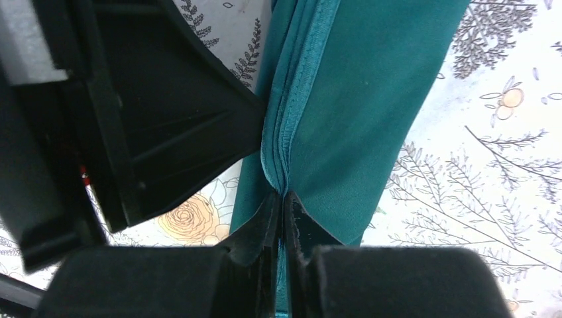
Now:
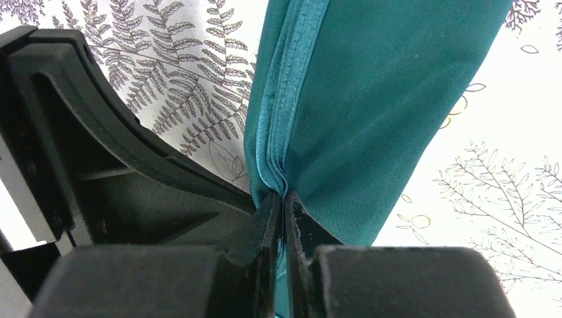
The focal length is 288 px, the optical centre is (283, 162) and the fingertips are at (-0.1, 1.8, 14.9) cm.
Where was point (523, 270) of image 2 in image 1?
[440, 239]
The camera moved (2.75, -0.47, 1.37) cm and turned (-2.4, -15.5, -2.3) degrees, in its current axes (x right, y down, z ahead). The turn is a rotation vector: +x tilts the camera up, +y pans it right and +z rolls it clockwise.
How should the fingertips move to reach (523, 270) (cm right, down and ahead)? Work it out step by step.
Same point in image 1: (440, 239)
Lens distortion: small
Corrected for the turn = (440, 239) rotated by (2.4, 15.5, 2.3) degrees = (555, 251)
Disparity in x = 555 - 523 = 32 px
Pixels from centre = 555 - 283 = 272 px
Depth = (focal length · move right - pixels from centre · move ahead) / disparity = (288 · 2.75 - 272 · 1.37) / 32 = (792 - 372.64) / 32 = 419.36 / 32 = 13.1 cm
Right of the camera ≈ 11.1 cm
Down from the camera ≈ 5.0 cm
From the fingertips = (right, down, depth) - fingertips = (11.1, 5.0, 13.1) - (-0.1, 1.8, 14.9) = (11.2, 3.2, -1.8) cm
Between the fingers? no
